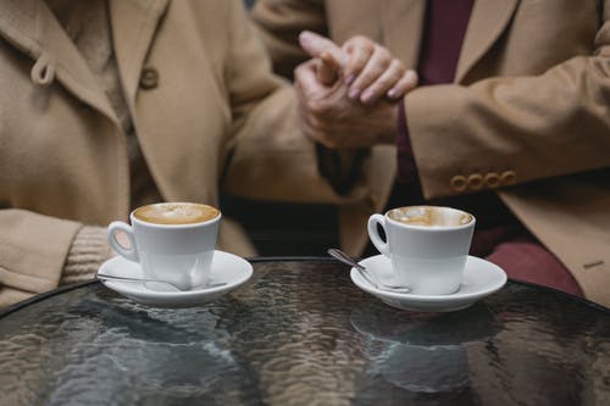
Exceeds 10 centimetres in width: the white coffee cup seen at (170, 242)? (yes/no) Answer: no
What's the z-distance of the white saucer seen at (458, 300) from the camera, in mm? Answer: ~1186 millimetres
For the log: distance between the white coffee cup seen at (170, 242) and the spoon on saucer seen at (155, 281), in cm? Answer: ~4.8 centimetres
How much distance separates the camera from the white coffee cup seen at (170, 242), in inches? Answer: ~47.1 inches
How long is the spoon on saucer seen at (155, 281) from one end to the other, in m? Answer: ~0.121 metres
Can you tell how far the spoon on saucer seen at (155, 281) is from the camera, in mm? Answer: ~1220 millimetres
